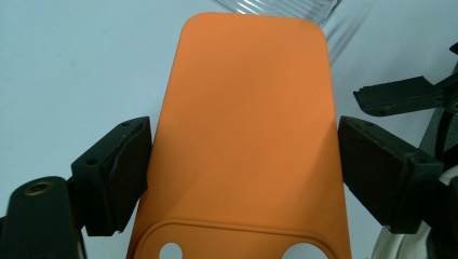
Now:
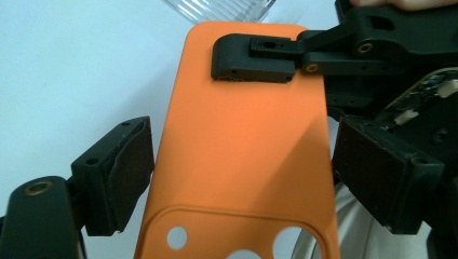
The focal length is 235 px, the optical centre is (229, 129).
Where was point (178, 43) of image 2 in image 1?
hidden
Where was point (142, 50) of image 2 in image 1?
hidden
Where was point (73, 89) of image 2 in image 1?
hidden
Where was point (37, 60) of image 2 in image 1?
[142, 76]
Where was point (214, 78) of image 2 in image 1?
moved
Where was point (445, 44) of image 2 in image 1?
out of view
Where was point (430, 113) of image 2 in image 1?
out of view
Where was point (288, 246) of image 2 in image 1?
[369, 240]
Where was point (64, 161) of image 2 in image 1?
hidden
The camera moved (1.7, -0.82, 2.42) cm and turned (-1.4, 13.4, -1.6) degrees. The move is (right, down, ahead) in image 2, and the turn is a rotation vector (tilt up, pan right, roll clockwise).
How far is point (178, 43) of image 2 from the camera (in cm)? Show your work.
Same point in image 1: hidden, so can't triangulate
Depth by eye ≈ 25.4 cm
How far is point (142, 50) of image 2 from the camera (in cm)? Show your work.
Same point in image 1: hidden, so can't triangulate
Depth by eye ≈ 23.9 cm
